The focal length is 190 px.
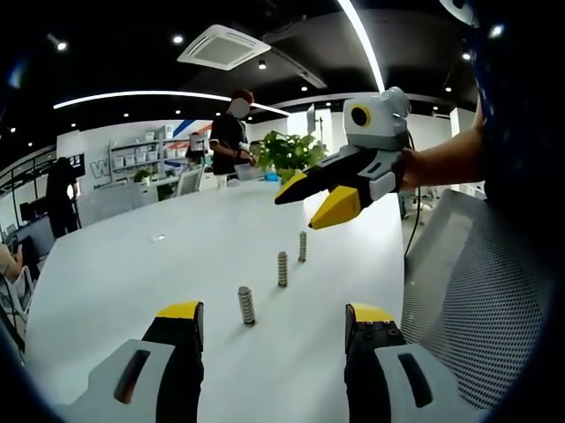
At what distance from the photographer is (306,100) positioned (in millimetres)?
4854

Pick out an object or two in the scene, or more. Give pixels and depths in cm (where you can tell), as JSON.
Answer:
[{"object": "person", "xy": [231, 132], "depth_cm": 158.5}, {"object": "mesh chair", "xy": [477, 292]}]

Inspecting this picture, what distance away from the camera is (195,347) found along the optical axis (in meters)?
0.070

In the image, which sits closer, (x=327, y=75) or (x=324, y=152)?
(x=324, y=152)

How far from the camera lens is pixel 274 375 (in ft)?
0.439

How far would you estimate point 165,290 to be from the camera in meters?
0.257

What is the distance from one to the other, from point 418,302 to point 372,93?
557.5 cm

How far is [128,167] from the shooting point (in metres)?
3.835

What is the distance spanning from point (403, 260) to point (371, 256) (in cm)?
7.0

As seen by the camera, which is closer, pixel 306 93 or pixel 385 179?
pixel 385 179

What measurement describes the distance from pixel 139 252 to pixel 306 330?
17.46 inches

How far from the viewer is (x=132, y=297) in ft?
0.738

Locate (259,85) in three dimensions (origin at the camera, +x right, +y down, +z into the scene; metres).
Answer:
(-0.526, -3.467, 3.957)

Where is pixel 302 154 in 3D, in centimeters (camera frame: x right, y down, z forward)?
(10.7, -29.2, 82.6)

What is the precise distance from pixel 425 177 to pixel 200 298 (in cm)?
38.5

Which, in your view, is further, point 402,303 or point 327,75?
point 327,75

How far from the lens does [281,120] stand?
579.2 cm

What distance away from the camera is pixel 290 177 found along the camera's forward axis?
86.5cm
